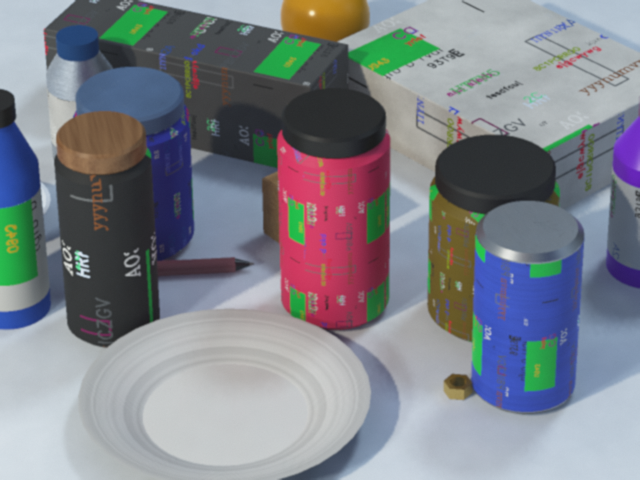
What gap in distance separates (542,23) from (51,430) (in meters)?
0.534

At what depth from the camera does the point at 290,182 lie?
1.556m

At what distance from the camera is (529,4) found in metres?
1.859

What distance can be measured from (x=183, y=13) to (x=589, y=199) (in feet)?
1.094

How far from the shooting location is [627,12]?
6.457 ft

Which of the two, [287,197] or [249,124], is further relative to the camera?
[249,124]

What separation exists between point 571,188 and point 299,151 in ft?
0.869

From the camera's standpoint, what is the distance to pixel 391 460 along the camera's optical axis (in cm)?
149.8

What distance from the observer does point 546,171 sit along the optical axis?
1.553 m

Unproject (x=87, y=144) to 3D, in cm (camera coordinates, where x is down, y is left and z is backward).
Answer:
(-5.9, 14.5, -152.3)

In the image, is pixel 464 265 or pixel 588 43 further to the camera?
pixel 588 43

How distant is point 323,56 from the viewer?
69.36 inches

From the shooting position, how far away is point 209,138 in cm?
178.9

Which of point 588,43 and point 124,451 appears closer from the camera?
point 124,451

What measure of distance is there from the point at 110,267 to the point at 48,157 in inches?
10.20

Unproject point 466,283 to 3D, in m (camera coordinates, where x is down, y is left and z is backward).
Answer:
(0.028, -0.094, -1.567)

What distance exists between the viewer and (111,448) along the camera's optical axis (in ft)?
4.861
